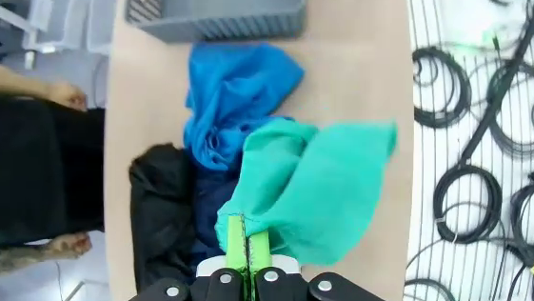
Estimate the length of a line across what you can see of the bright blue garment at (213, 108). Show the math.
True span: about 21.5 cm
Endpoints: (185, 146), (262, 44)
Span in the image = sqrt((262 - 185)^2 + (146 - 44)^2) = 128 px
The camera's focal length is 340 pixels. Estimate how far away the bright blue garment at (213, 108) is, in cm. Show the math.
Depth = focal length * true span / span in the image = 340 * 21.5 / 128 = 57.1 cm
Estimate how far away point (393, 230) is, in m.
0.566
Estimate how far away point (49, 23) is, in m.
1.658
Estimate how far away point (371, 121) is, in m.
0.578
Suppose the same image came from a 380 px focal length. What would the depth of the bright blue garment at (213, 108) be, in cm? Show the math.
Depth = focal length * true span / span in the image = 380 * 21.5 / 128 = 63.8 cm
